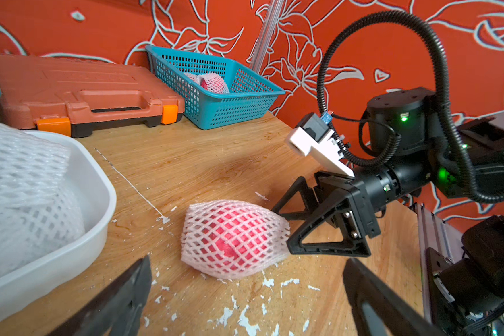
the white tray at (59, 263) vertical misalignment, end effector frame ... down 4.8 centimeters
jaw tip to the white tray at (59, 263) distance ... 16.0 centimeters
